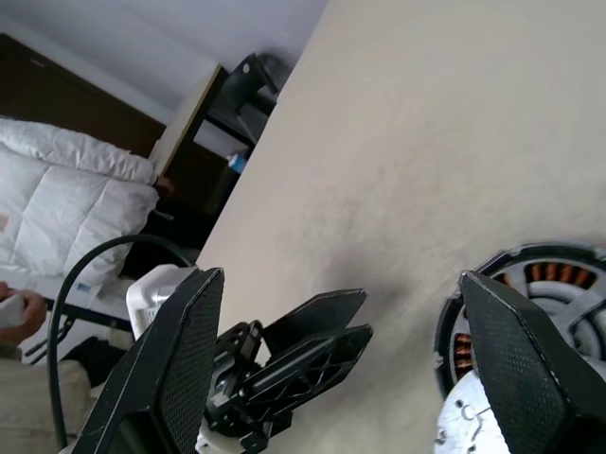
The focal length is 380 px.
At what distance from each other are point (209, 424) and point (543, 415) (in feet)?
0.523

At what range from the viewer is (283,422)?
19.6cm

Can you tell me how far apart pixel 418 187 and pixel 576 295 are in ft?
0.443

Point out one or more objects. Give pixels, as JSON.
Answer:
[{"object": "white quilt", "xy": [56, 190]}]

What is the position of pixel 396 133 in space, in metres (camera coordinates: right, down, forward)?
(0.081, -0.077, 0.312)

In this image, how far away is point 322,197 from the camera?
1.203 ft

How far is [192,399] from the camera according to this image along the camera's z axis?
7.4 cm

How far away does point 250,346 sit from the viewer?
0.662ft

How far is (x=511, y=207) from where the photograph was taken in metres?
0.197

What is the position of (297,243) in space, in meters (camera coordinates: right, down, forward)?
(-0.001, 0.016, 0.361)

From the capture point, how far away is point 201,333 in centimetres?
8.3

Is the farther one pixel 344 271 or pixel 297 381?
pixel 344 271

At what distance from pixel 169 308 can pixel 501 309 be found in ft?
0.237

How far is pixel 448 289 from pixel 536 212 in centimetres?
5.9

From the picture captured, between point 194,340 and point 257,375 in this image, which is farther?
point 257,375

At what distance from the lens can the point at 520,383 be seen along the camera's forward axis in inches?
2.93

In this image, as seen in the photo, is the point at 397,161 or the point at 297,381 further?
the point at 397,161

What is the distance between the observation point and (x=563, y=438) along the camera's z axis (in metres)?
0.061
